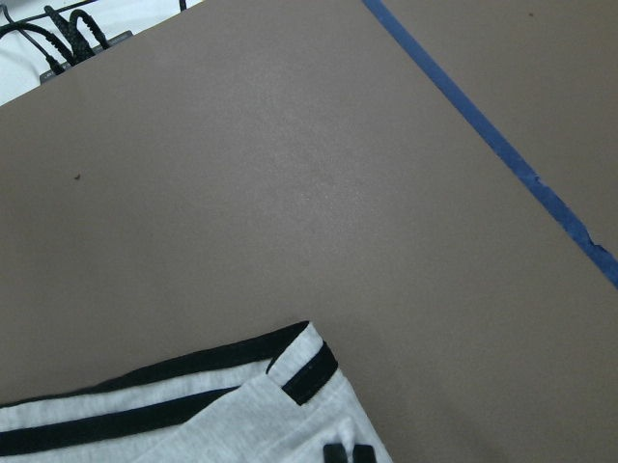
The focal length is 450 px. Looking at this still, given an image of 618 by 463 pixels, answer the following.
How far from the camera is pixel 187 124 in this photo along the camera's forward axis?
0.28 m

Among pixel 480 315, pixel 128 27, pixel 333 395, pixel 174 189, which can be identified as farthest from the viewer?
pixel 128 27

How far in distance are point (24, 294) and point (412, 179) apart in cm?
22.3

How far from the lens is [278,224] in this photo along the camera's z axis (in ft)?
0.81

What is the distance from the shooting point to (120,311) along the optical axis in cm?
23.6

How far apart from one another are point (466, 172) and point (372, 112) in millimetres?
66

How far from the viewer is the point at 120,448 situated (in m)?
0.21

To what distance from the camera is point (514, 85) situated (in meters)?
0.27

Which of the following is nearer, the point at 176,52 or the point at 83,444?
the point at 83,444

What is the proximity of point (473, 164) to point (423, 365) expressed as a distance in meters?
0.11

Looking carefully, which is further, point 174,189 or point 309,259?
point 174,189

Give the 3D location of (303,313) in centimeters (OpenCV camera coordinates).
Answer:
(-0.3, 4.2, 22.8)

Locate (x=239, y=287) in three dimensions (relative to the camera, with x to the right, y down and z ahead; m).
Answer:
(-0.037, 0.031, 0.235)

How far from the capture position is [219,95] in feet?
0.92

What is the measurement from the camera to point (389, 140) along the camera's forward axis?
0.26 m

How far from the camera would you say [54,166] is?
0.890 ft

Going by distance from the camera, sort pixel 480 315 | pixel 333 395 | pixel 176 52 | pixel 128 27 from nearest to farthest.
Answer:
pixel 333 395 < pixel 480 315 < pixel 176 52 < pixel 128 27

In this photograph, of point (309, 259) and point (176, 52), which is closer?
point (309, 259)

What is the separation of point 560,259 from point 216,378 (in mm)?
182

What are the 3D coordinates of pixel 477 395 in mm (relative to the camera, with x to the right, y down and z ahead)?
(78, 77, 208)

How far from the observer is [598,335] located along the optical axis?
0.21 meters

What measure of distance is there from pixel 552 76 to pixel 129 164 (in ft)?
0.85

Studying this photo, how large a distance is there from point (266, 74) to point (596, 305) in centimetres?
22.6
